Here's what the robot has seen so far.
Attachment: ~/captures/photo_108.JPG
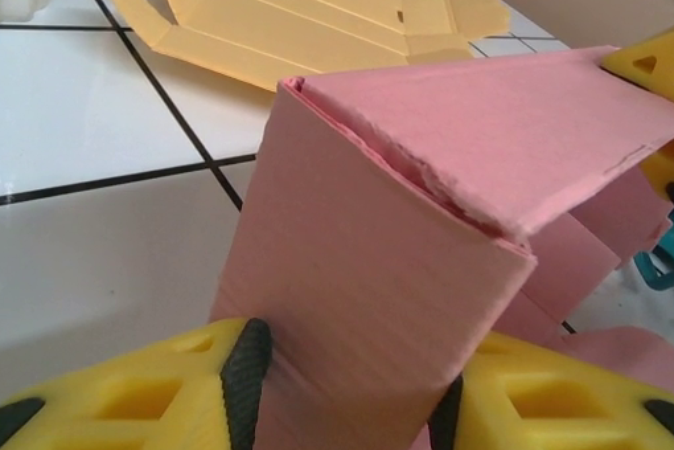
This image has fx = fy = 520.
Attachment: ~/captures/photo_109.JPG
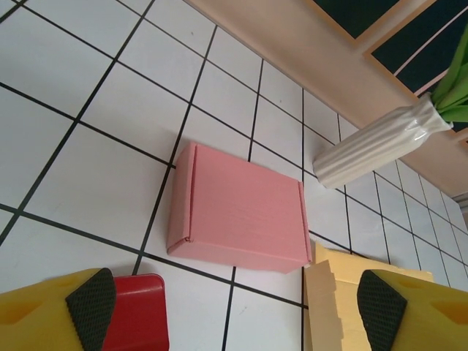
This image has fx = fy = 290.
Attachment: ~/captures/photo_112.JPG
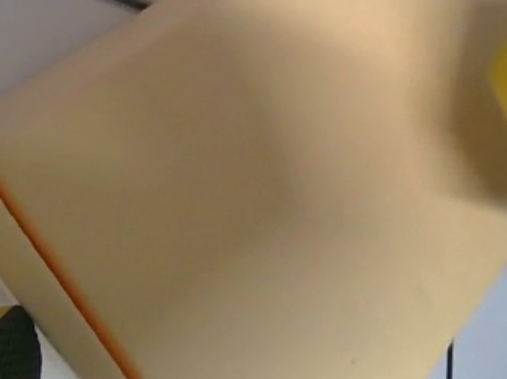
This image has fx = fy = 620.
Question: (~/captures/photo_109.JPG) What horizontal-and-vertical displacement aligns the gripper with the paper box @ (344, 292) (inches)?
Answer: Adjust 5.8 inches right and 9.3 inches down.

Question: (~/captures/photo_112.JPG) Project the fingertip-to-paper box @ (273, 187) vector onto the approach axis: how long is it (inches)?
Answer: 1.2 inches.

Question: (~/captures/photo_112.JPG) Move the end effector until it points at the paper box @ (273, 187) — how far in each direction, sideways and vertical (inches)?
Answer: Correction is 0.0 inches left and 0.3 inches up.

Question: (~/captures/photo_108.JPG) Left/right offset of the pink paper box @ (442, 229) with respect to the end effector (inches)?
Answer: Something like 0.5 inches right.

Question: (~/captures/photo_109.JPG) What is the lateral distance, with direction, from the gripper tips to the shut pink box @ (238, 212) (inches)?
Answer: Around 0.1 inches right.

